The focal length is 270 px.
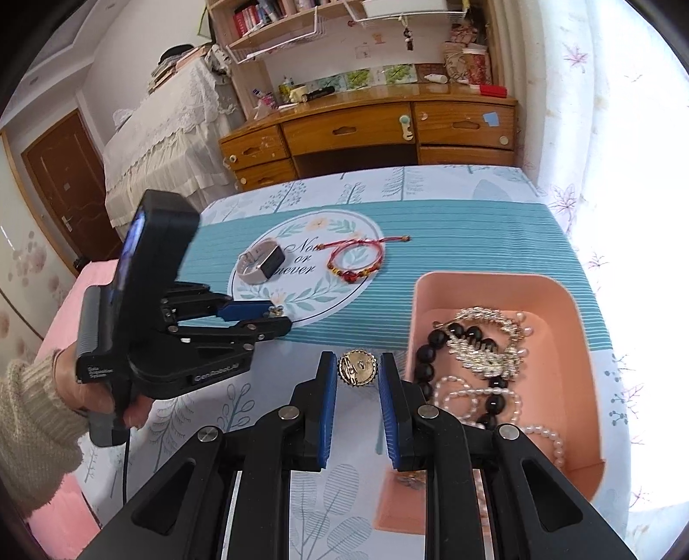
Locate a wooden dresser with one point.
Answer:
[366, 129]

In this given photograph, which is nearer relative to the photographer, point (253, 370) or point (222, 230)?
point (253, 370)

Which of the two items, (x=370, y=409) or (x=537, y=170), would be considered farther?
(x=537, y=170)

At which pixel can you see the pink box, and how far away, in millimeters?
(579,329), 131 millimeters

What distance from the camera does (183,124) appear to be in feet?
3.22

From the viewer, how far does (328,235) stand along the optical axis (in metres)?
0.35

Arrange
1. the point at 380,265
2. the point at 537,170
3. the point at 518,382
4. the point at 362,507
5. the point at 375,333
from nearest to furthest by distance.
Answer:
the point at 362,507 → the point at 518,382 → the point at 375,333 → the point at 380,265 → the point at 537,170

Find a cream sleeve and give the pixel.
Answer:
(36, 415)

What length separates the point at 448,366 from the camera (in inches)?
7.22

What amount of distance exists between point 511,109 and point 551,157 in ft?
1.03

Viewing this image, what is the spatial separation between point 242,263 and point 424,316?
0.787 feet

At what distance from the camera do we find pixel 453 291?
8.04 inches

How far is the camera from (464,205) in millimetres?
326

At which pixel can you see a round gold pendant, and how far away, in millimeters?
[358,368], 121 millimeters

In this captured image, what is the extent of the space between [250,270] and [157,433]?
0.24 metres

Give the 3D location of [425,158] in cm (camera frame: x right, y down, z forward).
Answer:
(27.7, -43.0, 83.9)

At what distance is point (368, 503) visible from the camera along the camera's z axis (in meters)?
0.13

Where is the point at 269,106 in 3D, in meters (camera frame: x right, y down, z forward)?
(-0.385, -0.880, 1.098)

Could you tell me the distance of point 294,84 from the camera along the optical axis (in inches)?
46.65

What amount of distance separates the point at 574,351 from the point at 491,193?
0.27 meters

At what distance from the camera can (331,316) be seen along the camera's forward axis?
0.829ft
